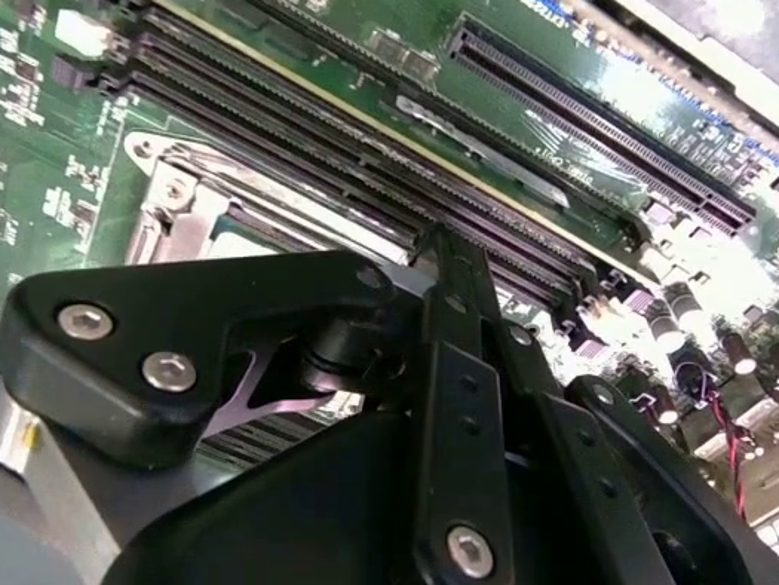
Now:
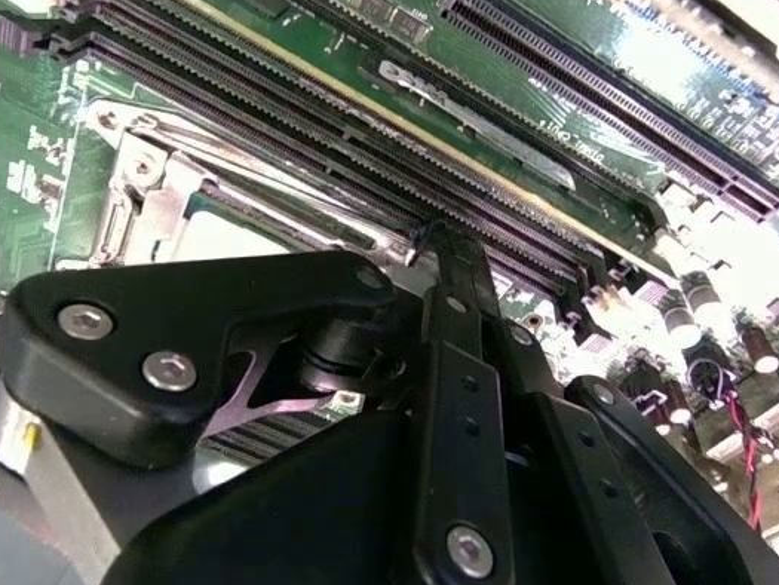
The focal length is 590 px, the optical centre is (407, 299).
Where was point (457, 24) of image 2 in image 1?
[464, 64]
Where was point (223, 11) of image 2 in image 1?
[262, 53]
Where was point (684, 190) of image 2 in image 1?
[665, 208]
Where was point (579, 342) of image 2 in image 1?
[574, 348]
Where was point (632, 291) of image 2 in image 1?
[622, 300]
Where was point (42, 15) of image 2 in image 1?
[95, 57]
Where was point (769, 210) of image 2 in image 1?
[740, 224]
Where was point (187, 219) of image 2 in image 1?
[213, 239]
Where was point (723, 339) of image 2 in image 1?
[705, 344]
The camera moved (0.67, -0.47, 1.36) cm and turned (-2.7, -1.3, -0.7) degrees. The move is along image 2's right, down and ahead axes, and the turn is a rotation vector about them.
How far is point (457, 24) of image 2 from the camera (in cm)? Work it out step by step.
Same point in image 1: (464, 64)
Lens distortion: small
Corrected for the turn = (464, 64) rotated by (2.7, 1.3, 0.7) degrees = (482, 31)
Shift in x = 482 − 457 = 25 px
Pixels from centre = 482 − 407 = 75 px
Depth = (focal length × move right − pixels from centre × move ahead) ÷ shift = (590 × 0.67 − 75 × 1.36) ÷ 25 = (395.3 − 102) ÷ 25 = 293.3 ÷ 25 = 11.7 cm
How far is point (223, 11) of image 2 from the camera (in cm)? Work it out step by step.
Same point in image 1: (262, 53)
Lens distortion: small
Corrected for the turn = (262, 53) rotated by (2.7, 1.3, 0.7) degrees = (276, 19)
Shift in x = 276 − 223 = 53 px
Pixels from centre = 276 − 407 = -131 px
Depth = (focal length × move right − pixels from centre × move ahead) ÷ shift = (590 × 0.67 − (-131) × 1.36) ÷ 53 = (395.3 − (-178.16)) ÷ 53 = 573.46 ÷ 53 = 10.8 cm
